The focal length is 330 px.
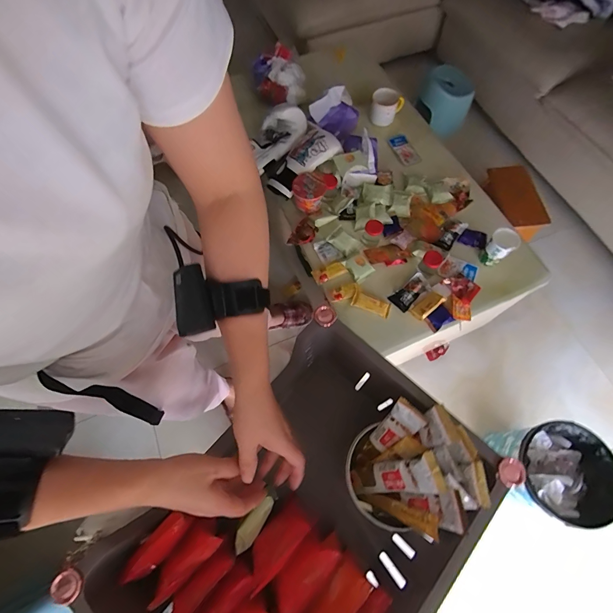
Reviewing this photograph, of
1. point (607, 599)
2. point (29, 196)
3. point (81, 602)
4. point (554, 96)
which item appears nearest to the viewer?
point (29, 196)

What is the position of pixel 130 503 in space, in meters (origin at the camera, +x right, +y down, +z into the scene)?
(-0.151, 0.170, 0.286)

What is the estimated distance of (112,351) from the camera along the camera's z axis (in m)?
0.375

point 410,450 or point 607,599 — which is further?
point 607,599

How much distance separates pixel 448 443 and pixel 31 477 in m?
0.395

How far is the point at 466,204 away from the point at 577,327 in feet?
2.418

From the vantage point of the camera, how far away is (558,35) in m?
1.401

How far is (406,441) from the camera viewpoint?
0.417 m

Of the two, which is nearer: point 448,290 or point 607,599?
point 448,290

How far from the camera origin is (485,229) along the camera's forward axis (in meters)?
1.041

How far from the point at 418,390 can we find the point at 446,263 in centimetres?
61.9

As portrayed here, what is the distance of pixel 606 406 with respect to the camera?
1.176 meters

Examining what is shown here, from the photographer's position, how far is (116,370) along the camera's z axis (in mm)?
409

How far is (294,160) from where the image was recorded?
98.6 cm

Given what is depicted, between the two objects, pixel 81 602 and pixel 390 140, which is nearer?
pixel 81 602

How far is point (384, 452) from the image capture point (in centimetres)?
43.9

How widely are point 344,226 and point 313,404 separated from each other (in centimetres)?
59.9

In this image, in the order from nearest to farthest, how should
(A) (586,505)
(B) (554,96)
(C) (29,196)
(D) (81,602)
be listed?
(C) (29,196), (D) (81,602), (A) (586,505), (B) (554,96)

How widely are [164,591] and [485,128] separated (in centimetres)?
216.7

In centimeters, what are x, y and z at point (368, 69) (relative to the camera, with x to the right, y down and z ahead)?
(24.1, -91.6, 128.7)

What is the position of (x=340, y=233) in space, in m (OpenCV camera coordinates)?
(0.098, -0.210, 0.953)

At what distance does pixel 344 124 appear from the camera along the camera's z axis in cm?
114.2

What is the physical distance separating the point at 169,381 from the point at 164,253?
0.301 meters
